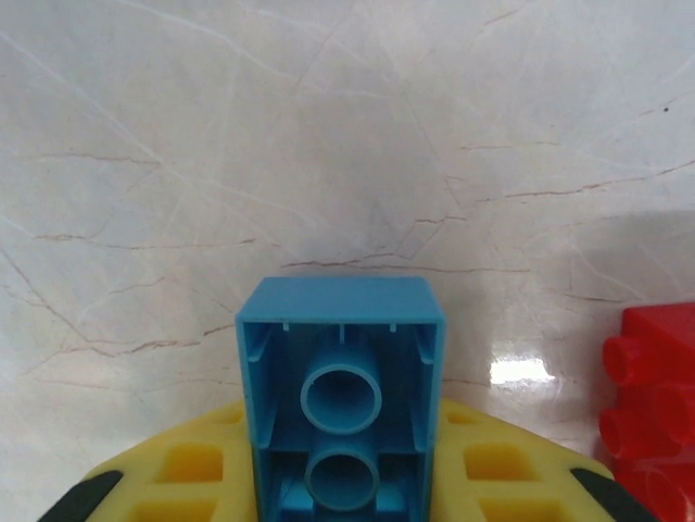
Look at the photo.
> In a horizontally mirrored copy of this shot, the red lego near 647,432 sits on which side of the light blue lego near 341,353, left or right?
Left.
> To move the red lego near 647,432 onto the spot of the light blue lego near 341,353 by the shortest path, which way does it go in the image, right or left?
Left.
